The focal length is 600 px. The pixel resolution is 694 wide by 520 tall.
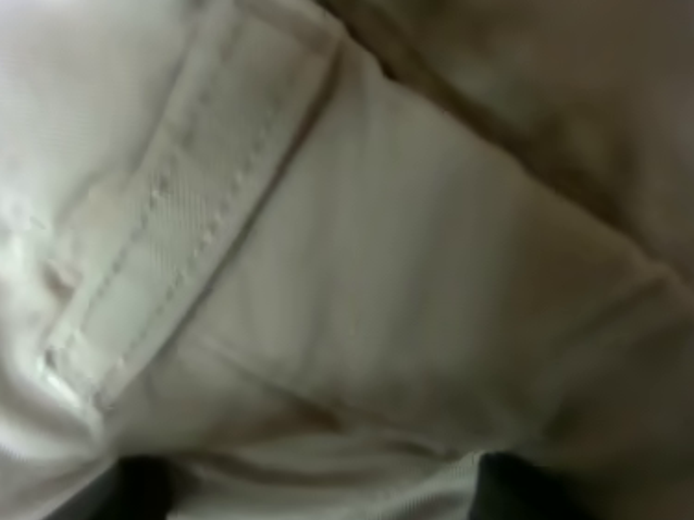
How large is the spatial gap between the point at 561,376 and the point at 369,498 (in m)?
0.034

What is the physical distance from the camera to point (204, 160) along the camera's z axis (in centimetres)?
8.5

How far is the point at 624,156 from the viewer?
8.1 cm

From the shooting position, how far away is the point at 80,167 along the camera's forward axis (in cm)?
8.8

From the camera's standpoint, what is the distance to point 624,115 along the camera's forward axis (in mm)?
80

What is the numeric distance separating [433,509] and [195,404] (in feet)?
0.129

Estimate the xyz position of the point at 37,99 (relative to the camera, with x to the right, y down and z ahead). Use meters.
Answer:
(-0.047, -0.024, 0.089)

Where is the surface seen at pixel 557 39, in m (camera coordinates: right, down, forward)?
(0.028, -0.029, 0.080)

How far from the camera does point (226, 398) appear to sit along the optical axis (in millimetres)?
89

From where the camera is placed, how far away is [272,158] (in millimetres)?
85

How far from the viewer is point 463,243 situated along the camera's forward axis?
8.4cm

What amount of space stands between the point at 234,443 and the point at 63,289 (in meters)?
0.036

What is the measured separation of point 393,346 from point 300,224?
0.86 inches

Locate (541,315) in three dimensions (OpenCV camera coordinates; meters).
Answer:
(0.026, 0.008, 0.083)

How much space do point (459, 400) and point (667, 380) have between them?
0.090ft

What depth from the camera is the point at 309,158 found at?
8.5 cm

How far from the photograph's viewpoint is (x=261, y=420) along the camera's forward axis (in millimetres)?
91
